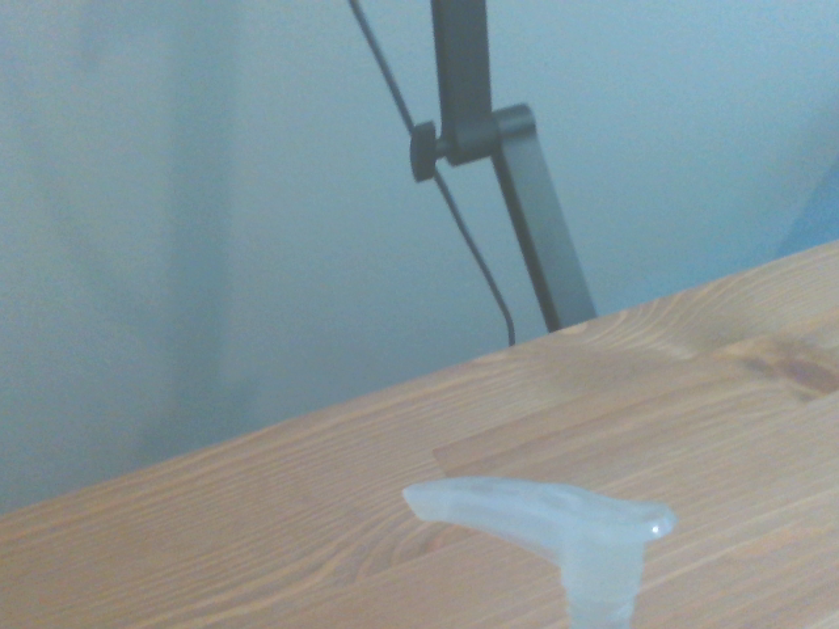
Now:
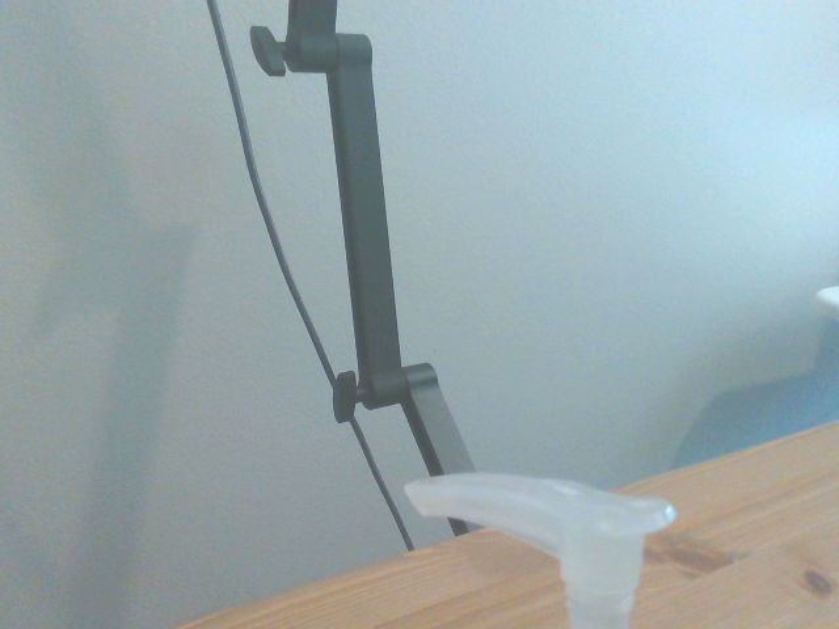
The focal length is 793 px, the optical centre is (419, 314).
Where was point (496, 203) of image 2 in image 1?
out of view
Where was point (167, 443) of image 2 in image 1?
[245, 184]
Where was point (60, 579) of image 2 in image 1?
[159, 312]
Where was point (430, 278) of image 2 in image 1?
out of view
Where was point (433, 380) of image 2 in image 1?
[529, 127]
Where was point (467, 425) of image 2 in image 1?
[573, 156]
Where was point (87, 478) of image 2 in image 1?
[168, 220]
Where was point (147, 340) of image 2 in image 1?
[208, 73]
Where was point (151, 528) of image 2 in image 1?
[240, 266]
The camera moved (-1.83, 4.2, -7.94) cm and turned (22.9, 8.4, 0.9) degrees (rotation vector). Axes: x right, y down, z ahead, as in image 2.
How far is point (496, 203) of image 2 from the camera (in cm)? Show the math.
Same point in image 1: out of view, so can't triangulate
Estimated depth ≈ 80.9 cm
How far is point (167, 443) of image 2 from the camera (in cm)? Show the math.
Same point in image 1: (245, 184)
Lens distortion: small
Without the rotation = (245, 184) rotated by (-22.9, -8.4, -0.9) degrees = (113, 512)
Shift in y = 512 − 443 = 69 px
Pixels from centre = 512 − 314 = 198 px
Depth = (focal length × move down − pixels from centre × move ahead) ÷ shift = (793 × 4.2 − 198 × (-7.94)) ÷ 69 = (3330.6 − (-1572.12)) ÷ 69 = 4902.72 ÷ 69 = 71.1 cm
